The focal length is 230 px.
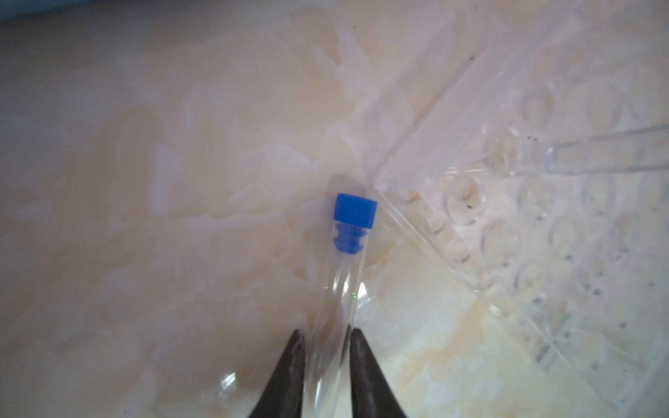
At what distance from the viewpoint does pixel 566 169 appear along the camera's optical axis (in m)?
0.115

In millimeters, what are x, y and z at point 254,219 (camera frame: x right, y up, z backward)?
(-27, -4, -90)

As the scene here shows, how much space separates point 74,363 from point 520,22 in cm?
21.9

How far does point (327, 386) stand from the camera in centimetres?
10.1

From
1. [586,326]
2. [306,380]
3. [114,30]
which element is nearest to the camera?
[114,30]

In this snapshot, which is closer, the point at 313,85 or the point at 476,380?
the point at 313,85

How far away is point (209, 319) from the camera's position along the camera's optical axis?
90mm

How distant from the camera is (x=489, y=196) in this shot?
10.8 centimetres

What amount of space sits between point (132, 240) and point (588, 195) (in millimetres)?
206

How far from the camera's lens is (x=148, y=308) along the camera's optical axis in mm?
85

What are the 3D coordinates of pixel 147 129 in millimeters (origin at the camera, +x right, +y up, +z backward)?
(-62, 26, -81)

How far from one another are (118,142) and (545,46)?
18.1cm

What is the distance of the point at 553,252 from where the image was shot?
0.384 ft

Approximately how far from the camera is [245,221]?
0.089 metres

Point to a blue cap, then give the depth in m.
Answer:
(355, 211), 0.088 m

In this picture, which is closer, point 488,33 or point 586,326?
point 488,33

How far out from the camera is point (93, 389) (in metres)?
0.084
